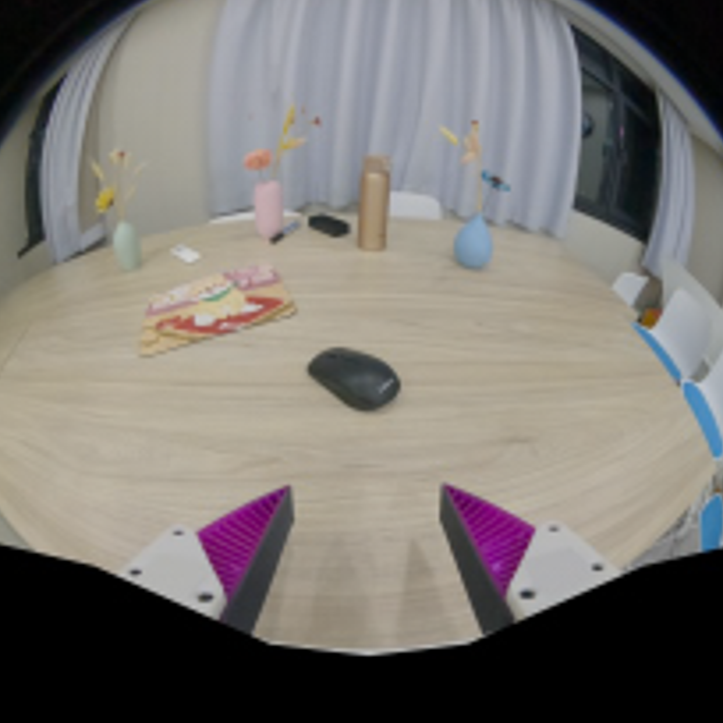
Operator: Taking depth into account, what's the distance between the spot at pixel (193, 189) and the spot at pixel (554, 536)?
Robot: approximately 155.0 centimetres
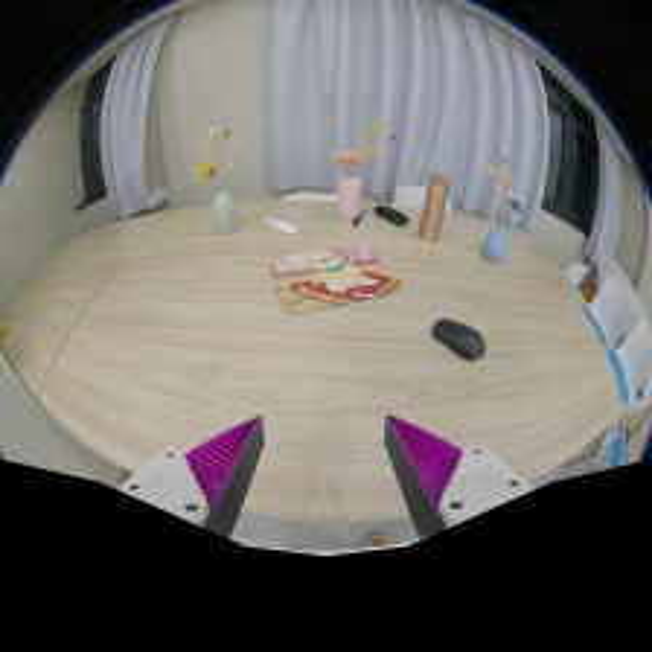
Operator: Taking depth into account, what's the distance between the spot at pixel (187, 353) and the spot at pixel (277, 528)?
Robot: approximately 86.6 centimetres
